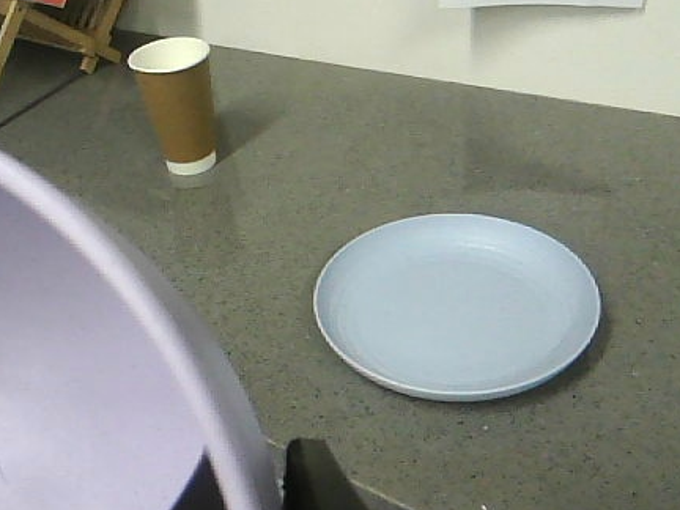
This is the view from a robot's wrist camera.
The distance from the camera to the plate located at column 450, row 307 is 25.7 in.
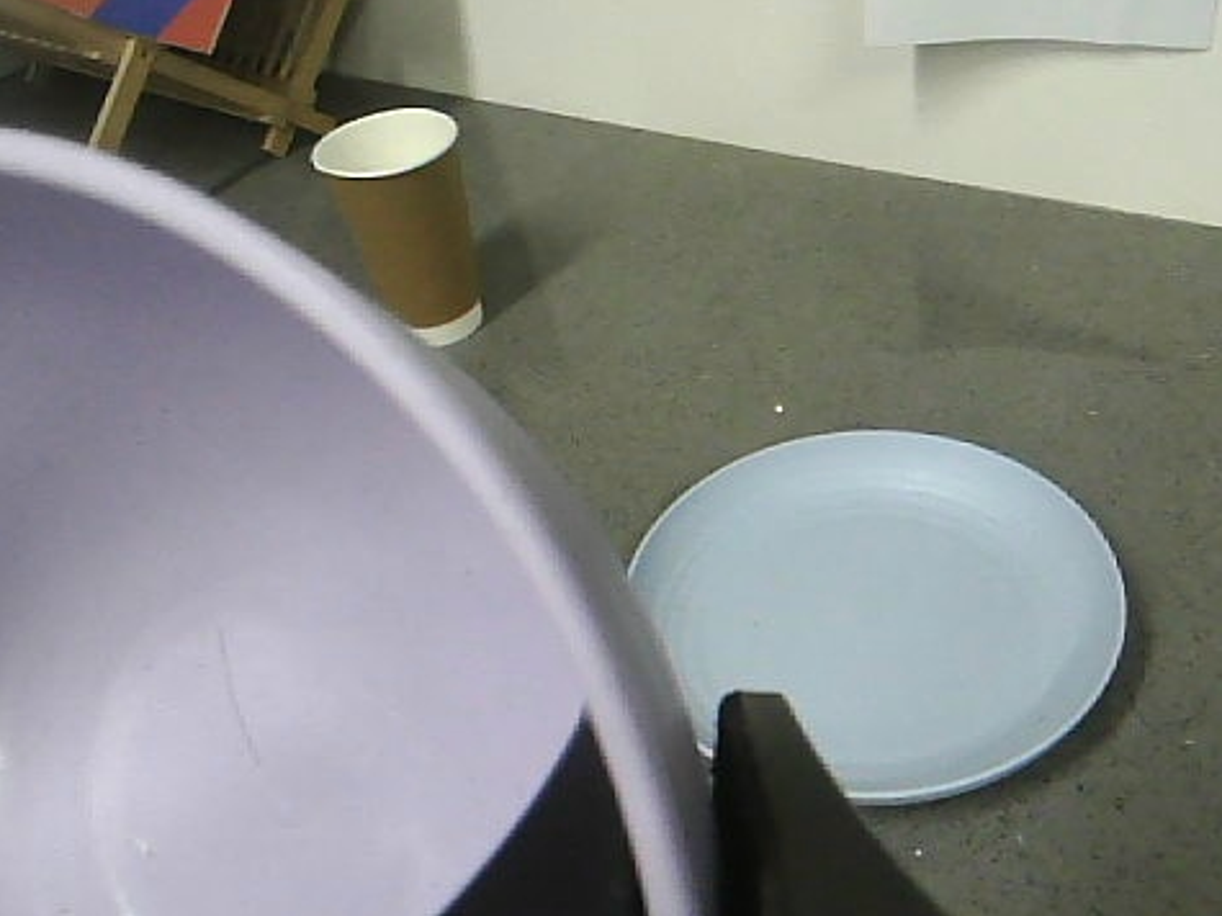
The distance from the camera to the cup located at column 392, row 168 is 32.0 in.
